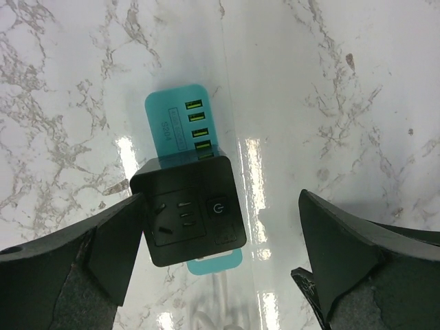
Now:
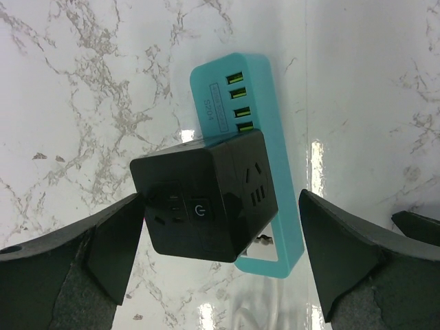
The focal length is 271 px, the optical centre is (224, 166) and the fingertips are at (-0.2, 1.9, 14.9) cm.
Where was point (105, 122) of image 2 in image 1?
[41, 157]
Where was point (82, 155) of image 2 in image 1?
[17, 193]
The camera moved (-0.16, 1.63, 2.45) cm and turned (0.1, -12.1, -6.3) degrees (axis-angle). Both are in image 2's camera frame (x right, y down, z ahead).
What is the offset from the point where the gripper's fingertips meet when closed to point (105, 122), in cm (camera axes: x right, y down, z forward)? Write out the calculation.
Match in image 1: (41, 157)
Lens distortion: small
Without the rotation = (41, 157) rotated by (-0.1, 12.1, 6.3) degrees = (117, 143)
Parallax in y = 143 - 122 = 21 px
Pixels from centre = 143 - 166 = -23 px
Depth = (focal length * move down - pixels from centre * move ahead) / parallax = (271 * 1.63 - (-23) * 2.45) / 21 = (441.73 - (-56.35)) / 21 = 498.08 / 21 = 23.7 cm
Right of the camera = (x - centre x) * depth / focal length = (105 - 224) * 23.7 / 271 = -10.4 cm
Down from the camera = (y - centre y) * depth / focal length = (122 - 166) * 23.7 / 271 = -3.8 cm
From the fingertips = (right, down, depth) - fingertips = (-10.4, -3.8, 23.7) - (-0.2, 1.9, 14.9) = (-10.2, -5.7, 8.8) cm
Between the fingers? no
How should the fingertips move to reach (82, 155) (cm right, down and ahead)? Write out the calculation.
Match in image 1: (17, 193)
Lens distortion: small
Without the rotation = (17, 193) rotated by (-0.1, 12.1, 6.3) degrees = (95, 173)
Parallax in y = 173 - 155 = 18 px
Pixels from centre = 173 - 166 = 7 px
Depth = (focal length * move down - pixels from centre * move ahead) / parallax = (271 * 1.63 - 7 * 2.45) / 18 = (441.73 - 17.15) / 18 = 424.58 / 18 = 23.6 cm
Right of the camera = (x - centre x) * depth / focal length = (82 - 224) * 23.6 / 271 = -12.4 cm
Down from the camera = (y - centre y) * depth / focal length = (155 - 166) * 23.6 / 271 = -1.0 cm
From the fingertips = (right, down, depth) - fingertips = (-12.4, -1.0, 23.6) - (-0.2, 1.9, 14.9) = (-12.2, -2.9, 8.7) cm
Between the fingers? no
